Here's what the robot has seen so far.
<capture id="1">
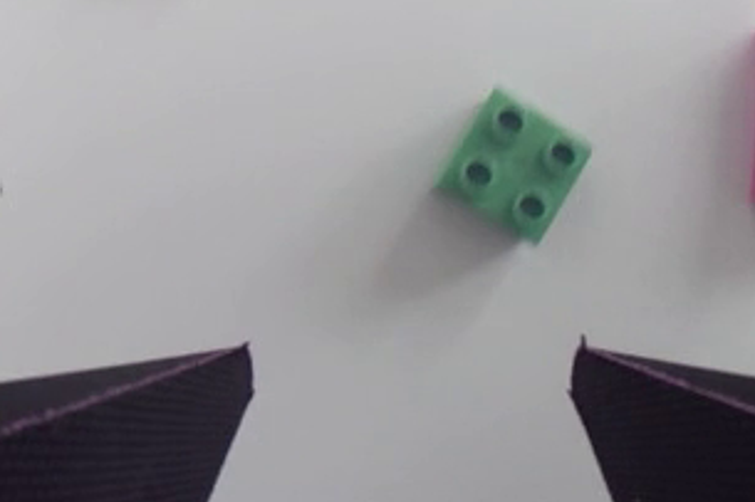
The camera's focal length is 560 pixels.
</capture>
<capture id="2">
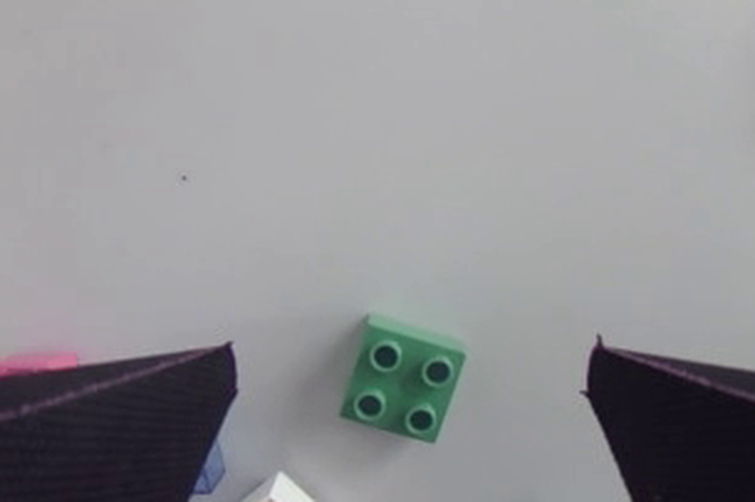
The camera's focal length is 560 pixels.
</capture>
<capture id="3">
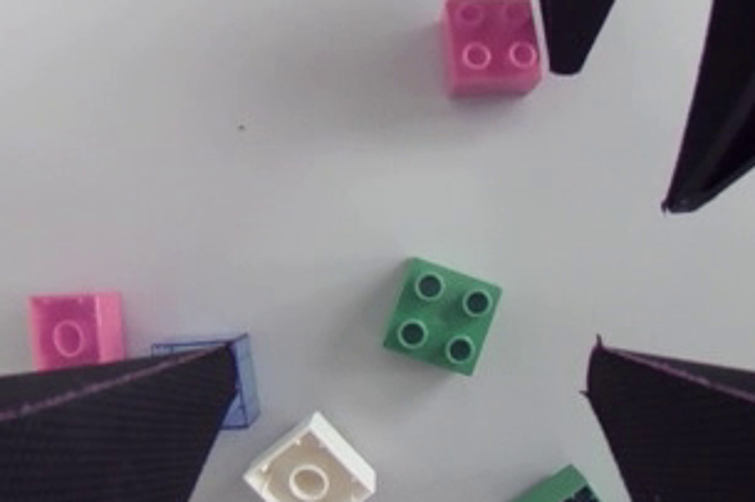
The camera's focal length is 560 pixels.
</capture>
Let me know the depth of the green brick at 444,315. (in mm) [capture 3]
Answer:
177 millimetres
